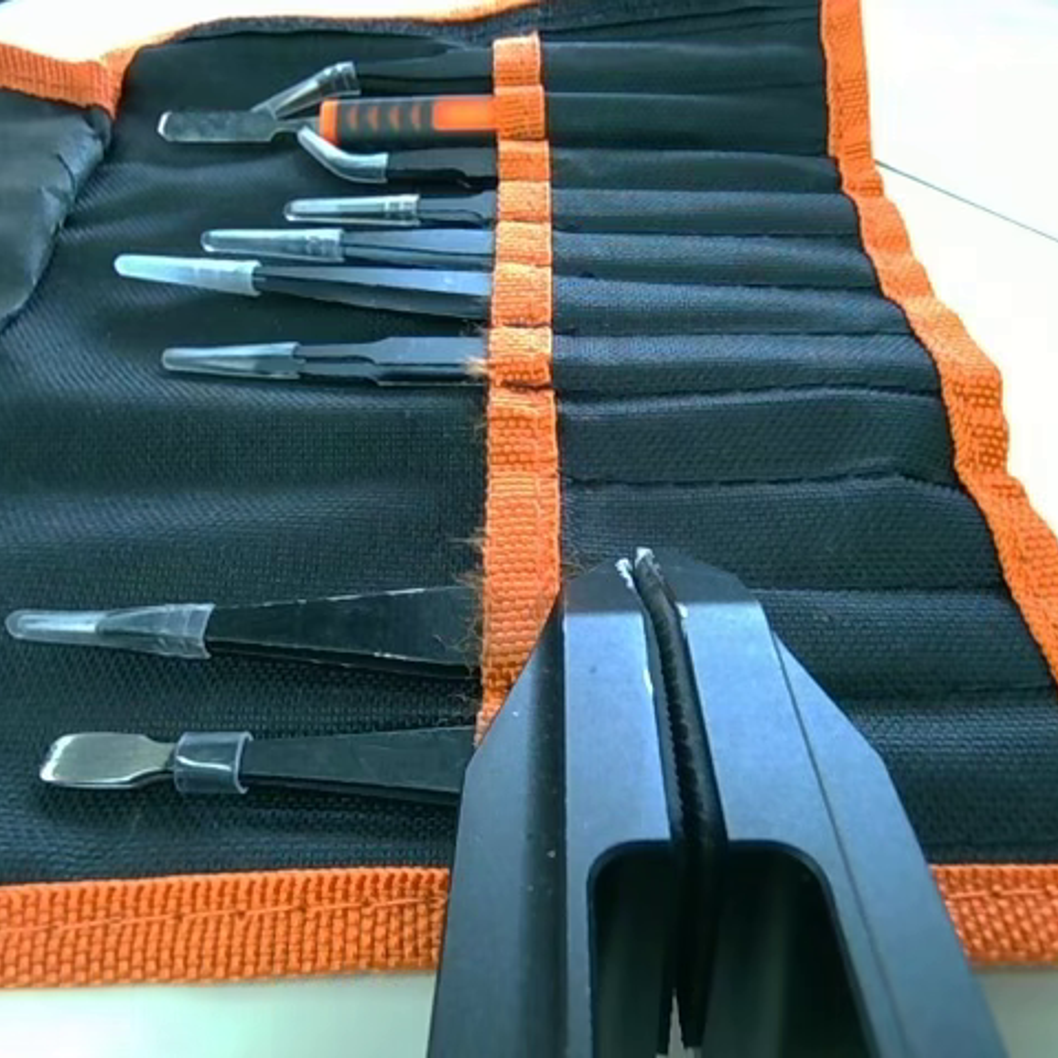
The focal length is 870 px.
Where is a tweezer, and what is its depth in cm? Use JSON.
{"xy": [417, 629], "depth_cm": 10.7}
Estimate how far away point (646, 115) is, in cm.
18.9
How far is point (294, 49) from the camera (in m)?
0.198
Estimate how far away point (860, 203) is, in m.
0.178
